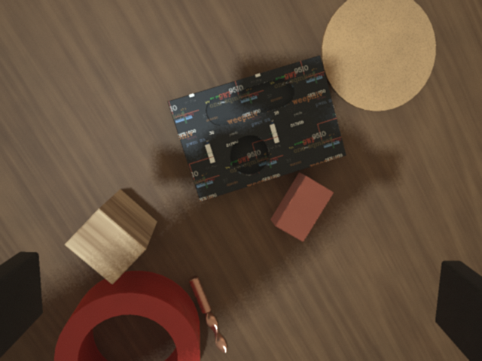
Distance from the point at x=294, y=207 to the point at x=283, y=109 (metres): 0.080
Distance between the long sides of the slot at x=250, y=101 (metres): 0.023
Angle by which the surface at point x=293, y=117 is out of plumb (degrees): 90
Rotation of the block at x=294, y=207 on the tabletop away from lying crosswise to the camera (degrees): 59
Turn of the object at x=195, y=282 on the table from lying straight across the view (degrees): 69
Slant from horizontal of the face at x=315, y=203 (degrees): 0
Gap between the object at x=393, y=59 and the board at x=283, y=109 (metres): 0.004
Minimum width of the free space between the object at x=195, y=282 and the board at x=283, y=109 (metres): 0.068
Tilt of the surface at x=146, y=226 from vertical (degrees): 0
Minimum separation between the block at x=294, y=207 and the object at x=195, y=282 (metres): 0.080
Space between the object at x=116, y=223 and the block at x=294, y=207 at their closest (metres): 0.098
